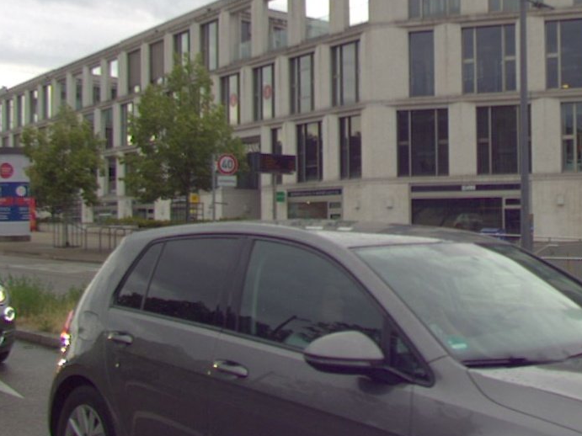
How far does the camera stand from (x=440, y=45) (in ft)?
136

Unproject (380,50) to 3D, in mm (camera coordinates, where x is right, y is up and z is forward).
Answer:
(4679, 8417, 42925)

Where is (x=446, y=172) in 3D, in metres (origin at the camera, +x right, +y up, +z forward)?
(7.92, 2.25, 41.81)

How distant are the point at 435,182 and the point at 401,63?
627 cm

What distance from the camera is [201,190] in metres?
29.0

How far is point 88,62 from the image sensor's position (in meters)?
77.1

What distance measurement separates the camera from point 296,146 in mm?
49548

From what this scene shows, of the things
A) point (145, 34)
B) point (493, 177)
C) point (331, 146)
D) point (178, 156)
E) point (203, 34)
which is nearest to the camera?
point (178, 156)

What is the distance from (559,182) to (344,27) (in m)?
14.5

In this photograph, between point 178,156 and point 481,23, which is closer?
point 178,156

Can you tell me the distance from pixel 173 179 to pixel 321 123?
20065 millimetres

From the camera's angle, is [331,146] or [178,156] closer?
[178,156]

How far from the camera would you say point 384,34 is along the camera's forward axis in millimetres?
42809

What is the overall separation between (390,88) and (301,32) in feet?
28.7

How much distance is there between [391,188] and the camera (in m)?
42.7

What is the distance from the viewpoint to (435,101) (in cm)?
4163

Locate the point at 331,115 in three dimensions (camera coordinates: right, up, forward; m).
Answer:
(2.30, 5.47, 46.11)

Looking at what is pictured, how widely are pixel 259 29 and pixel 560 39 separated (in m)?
20.2

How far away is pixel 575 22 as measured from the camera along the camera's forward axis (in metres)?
39.0

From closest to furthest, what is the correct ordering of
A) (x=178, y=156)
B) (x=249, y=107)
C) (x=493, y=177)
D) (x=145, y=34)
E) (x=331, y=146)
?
(x=178, y=156) < (x=493, y=177) < (x=331, y=146) < (x=249, y=107) < (x=145, y=34)

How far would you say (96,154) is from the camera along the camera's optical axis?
3457 cm

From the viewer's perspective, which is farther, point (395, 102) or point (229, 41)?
point (229, 41)

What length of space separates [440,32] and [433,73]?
4.07 metres
